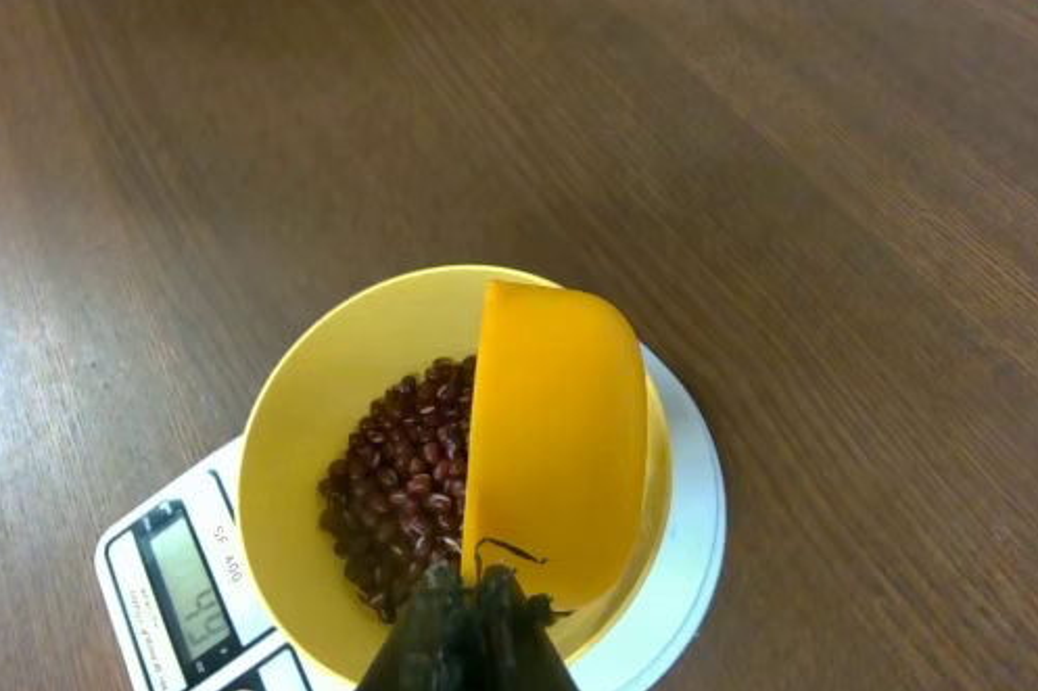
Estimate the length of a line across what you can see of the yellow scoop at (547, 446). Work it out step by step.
Actual size: about 2.9 cm
Endpoints: (470, 440), (645, 454)
Apparent size = sqrt((645 - 470)^2 + (454 - 440)^2) = 176 px
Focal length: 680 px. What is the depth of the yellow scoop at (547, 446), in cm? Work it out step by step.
Distance from the camera = focal length * actual size / apparent size = 680 * 2.9 / 176 = 11.2 cm
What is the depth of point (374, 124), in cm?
35.1
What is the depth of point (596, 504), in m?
0.107
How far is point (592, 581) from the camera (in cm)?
10.7
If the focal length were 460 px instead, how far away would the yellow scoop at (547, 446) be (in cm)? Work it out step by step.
Distance from the camera = focal length * actual size / apparent size = 460 * 2.9 / 176 = 7.6 cm
